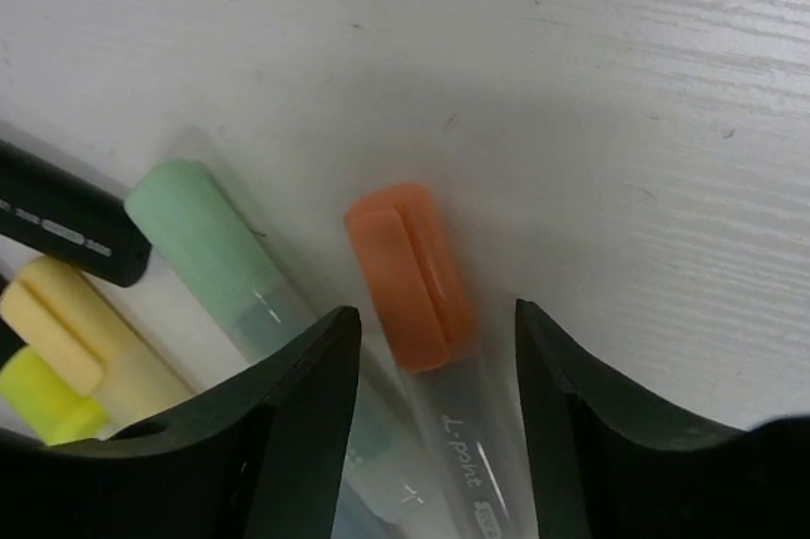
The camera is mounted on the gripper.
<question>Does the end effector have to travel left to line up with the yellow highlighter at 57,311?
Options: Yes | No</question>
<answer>Yes</answer>
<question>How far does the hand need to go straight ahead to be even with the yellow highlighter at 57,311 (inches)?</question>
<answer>0.6 in</answer>
